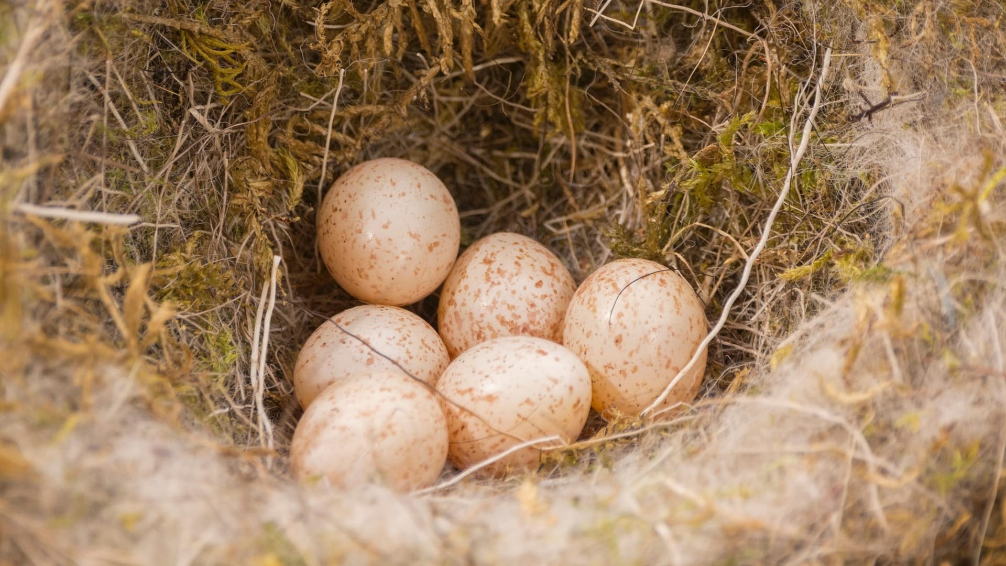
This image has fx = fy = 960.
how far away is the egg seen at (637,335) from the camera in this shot Its depth is about 8.8 centimeters.
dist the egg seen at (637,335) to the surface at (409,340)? Looks like 2.2 centimeters.
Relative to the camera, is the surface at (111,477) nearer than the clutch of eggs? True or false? True
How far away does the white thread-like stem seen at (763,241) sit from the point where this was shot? I'd say 8.8 centimeters.
